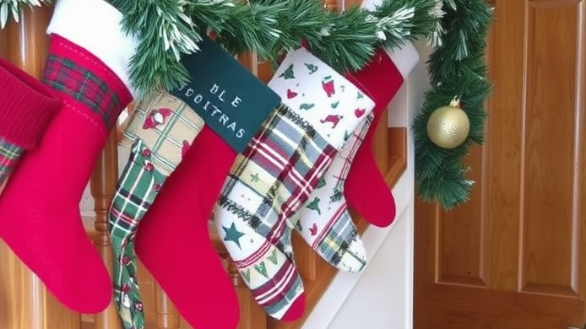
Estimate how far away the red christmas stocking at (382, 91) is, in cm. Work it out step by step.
Opposite edges: (391, 49), (366, 224)
Physical size ≈ 31.5 cm
Size in the image = √((391 - 366)² + (224 - 49)²) = 177 px
Focal length ≈ 1090 px
Distance from the camera = focal length · physical size / size in the image = 1090 · 31.5 / 177 = 194.0 cm
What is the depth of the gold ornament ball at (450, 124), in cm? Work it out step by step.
Opposite edges: (450, 103), (450, 150)
Physical size ≈ 9.0 cm
Size in the image = 150 - 103 = 47 px
Distance from the camera = focal length · physical size / size in the image = 1090 · 9.0 / 47 = 208.7 cm
